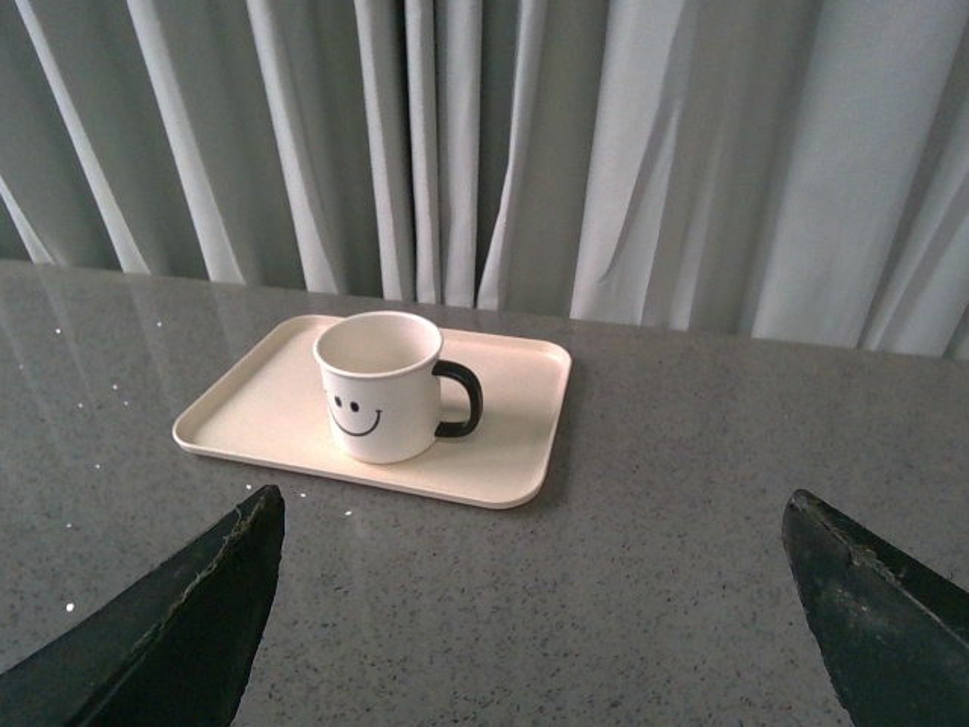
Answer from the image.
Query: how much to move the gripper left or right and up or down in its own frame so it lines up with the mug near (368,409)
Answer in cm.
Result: 9 centimetres left and 17 centimetres down
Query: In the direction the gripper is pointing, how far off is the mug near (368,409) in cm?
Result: 28 centimetres
